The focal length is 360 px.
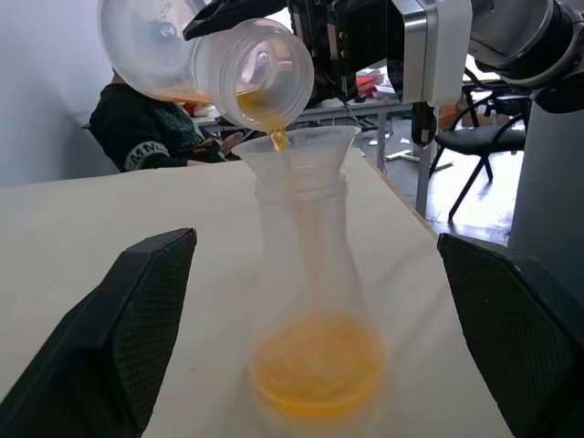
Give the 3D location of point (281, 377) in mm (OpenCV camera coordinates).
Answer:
(-6, 101, 233)

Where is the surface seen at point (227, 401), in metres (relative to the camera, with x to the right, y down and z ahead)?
(-0.039, 0.112, 0.224)

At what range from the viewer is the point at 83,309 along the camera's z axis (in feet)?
0.199

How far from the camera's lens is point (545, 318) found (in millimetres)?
61

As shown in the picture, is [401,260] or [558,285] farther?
[401,260]

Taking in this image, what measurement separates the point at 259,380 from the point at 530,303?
20.2cm

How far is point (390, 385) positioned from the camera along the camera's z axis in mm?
223

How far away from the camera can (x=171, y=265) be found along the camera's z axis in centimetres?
8.1

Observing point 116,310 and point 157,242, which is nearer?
point 116,310

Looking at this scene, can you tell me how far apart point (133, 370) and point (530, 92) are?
0.383 metres

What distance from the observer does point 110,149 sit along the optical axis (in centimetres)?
91.0

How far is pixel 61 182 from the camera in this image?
2.545ft

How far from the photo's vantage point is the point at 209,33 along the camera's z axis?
16.7cm

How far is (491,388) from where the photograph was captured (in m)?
0.076

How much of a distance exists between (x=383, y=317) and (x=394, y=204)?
0.227m

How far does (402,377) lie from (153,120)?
91.8 centimetres
